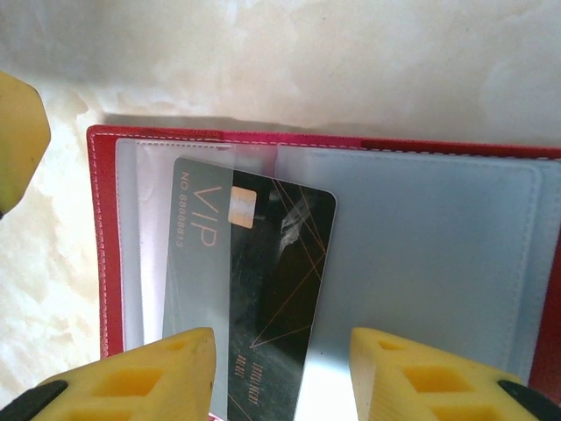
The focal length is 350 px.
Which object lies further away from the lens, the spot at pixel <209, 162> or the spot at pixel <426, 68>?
The spot at pixel <209, 162> is further away.
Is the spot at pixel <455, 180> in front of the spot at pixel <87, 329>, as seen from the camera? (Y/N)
Y
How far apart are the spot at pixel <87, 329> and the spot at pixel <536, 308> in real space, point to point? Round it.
They're about 17 cm apart.
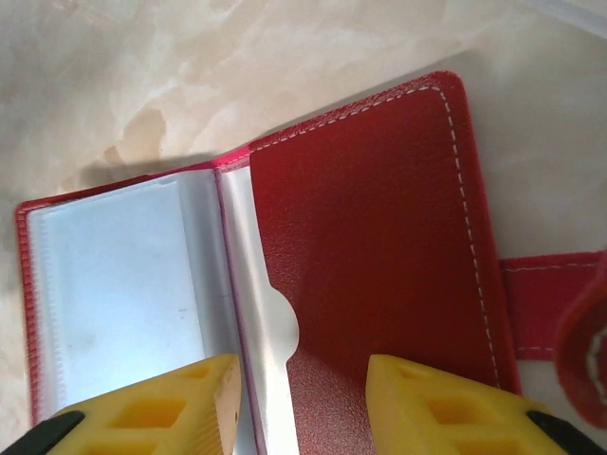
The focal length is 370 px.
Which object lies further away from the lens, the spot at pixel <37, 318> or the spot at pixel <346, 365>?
The spot at pixel <37, 318> is further away.
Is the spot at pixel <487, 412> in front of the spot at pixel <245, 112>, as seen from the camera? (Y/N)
Y
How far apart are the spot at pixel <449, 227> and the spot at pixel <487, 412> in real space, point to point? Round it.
They're about 4 cm apart.
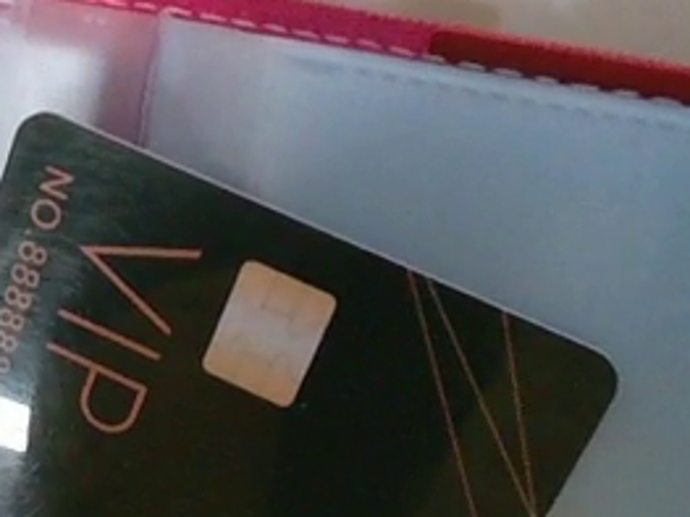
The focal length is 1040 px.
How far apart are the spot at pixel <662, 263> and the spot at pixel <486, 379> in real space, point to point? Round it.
They're about 2 cm apart.
